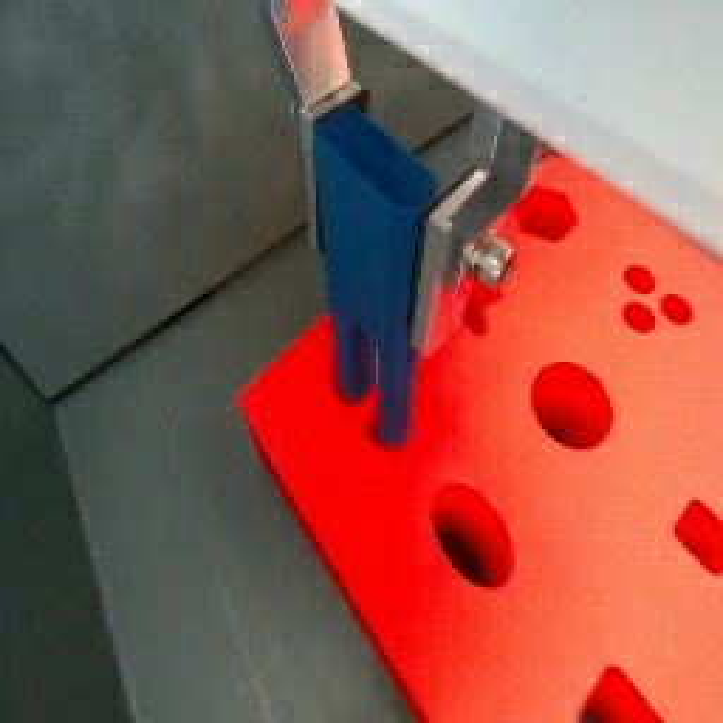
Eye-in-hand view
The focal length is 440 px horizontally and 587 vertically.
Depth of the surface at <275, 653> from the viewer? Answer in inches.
8.3 in
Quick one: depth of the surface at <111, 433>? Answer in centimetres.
26.8 cm
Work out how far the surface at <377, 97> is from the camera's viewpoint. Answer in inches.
13.2 in
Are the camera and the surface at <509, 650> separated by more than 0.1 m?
Yep
